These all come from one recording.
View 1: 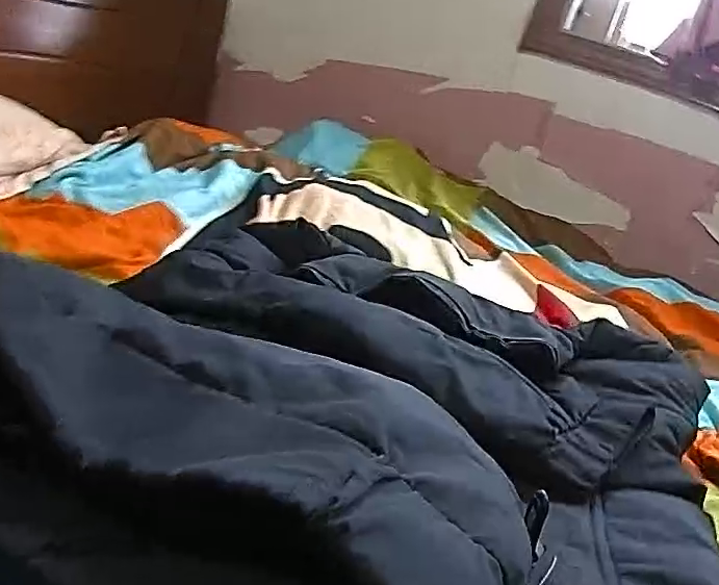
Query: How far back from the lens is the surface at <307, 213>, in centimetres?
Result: 86.8
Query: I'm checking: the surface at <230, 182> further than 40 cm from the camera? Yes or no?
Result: Yes
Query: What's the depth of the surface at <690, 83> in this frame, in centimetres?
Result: 131.3
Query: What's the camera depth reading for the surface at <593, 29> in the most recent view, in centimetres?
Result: 142.4
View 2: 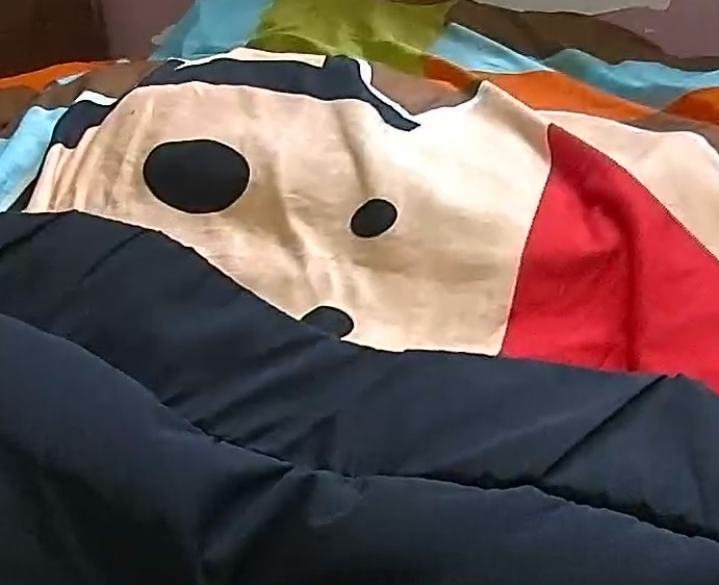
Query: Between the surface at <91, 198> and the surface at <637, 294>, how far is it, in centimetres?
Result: 37.8
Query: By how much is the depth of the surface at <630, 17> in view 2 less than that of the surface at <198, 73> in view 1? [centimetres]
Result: 78.1
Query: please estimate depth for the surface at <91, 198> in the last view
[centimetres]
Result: 44.6
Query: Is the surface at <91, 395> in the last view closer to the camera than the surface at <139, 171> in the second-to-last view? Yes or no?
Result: Yes
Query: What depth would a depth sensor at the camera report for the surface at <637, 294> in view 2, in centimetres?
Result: 27.5
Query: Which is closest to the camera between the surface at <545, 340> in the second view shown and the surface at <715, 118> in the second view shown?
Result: surface at <545, 340> in the second view shown
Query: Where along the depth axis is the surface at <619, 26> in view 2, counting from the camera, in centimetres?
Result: 94.8
